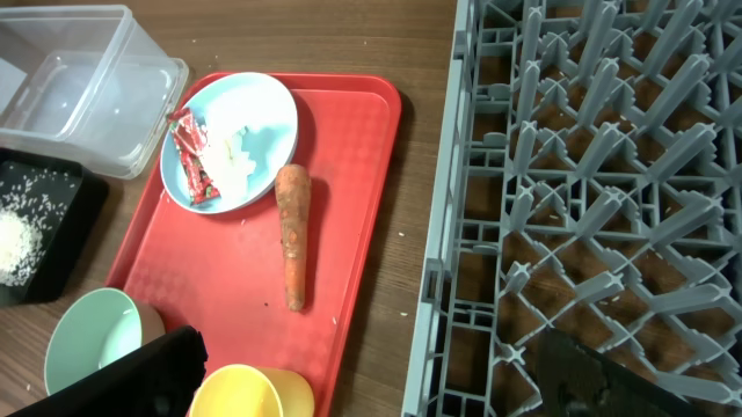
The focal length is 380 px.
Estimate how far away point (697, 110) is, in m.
0.319
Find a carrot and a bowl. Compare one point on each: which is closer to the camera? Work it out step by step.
Carrot: pixel (292, 178), depth ~ 37.4 cm
Bowl: pixel (109, 324), depth ~ 41.3 cm
Depths: 37.4 < 41.3
Closer: carrot
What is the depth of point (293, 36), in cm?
49.6
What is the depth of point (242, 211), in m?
0.422
